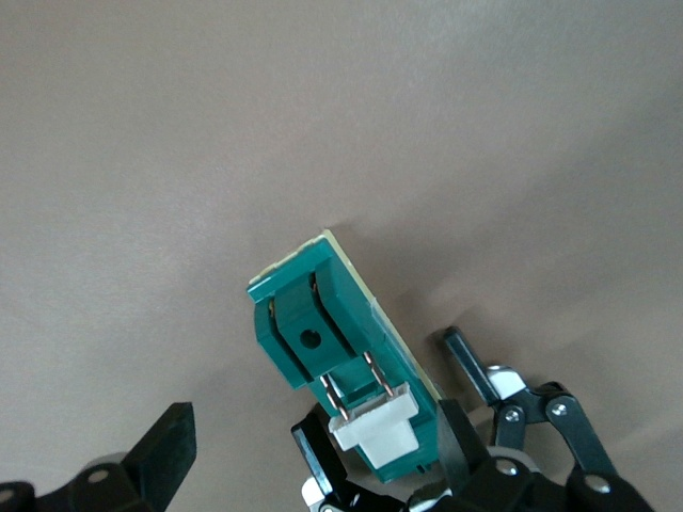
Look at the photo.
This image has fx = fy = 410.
### Depth-wise, which is further back, the spot at (138, 363) or the spot at (505, 92)?
spot at (138, 363)

### Camera-to-spot at (146, 428) range? Give it in cm.
23.8

### Can you tell if the spot at (145, 98) is more than 26 centimeters away from the camera?
No

### At what distance from the camera does the spot at (362, 345) appear? Give it in cm.
16.6

### Judge whether the spot at (94, 155) lies more than 30 centimeters away from the camera.
No

### Find the distance between the spot at (17, 277) and the camera. Give it in cm.
22.1

### Tell me the distance between the spot at (145, 98) and the spot at (17, 277). Give it in cm.
12.3

### Measure the spot at (505, 92) to the spot at (146, 428), straight line. Give it in cm.
25.9

